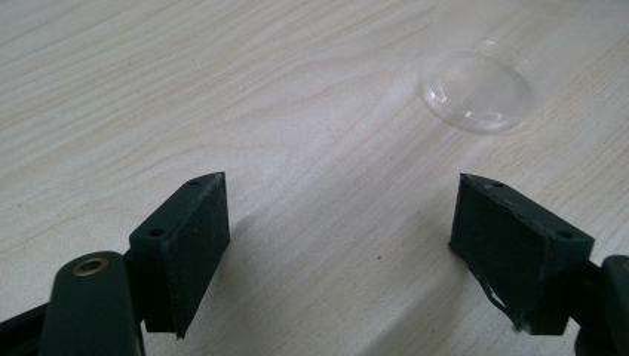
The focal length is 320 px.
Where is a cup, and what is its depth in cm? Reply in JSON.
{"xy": [512, 48], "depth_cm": 14.8}
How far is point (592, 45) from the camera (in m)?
0.149
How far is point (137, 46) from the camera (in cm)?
15.0
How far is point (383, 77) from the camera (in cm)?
13.9
